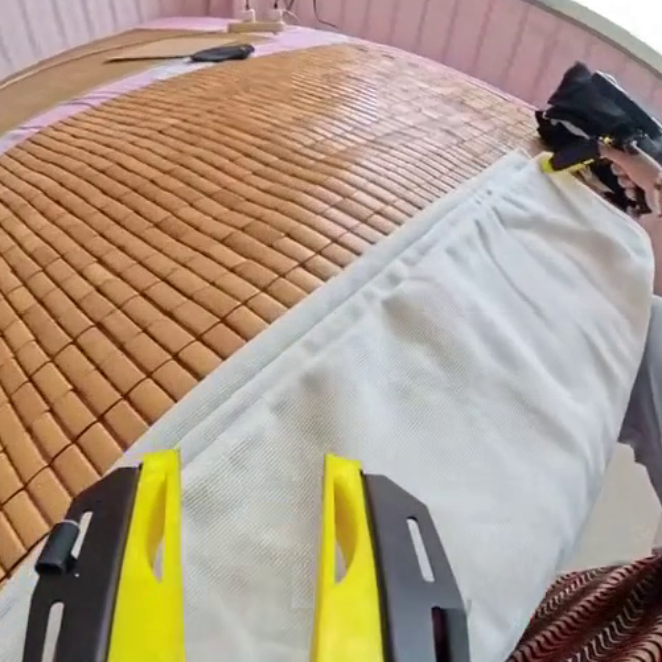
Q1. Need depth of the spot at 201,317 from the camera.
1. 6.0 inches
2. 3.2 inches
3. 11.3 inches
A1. 3

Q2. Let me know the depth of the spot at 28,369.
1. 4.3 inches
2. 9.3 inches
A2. 2

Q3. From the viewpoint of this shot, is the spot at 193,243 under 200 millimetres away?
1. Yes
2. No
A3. 2

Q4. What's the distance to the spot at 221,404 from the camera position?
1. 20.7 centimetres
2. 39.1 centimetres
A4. 1

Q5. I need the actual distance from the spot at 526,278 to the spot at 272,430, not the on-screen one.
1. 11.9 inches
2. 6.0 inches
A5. 1

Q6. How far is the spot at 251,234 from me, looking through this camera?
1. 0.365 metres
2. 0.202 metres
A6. 1

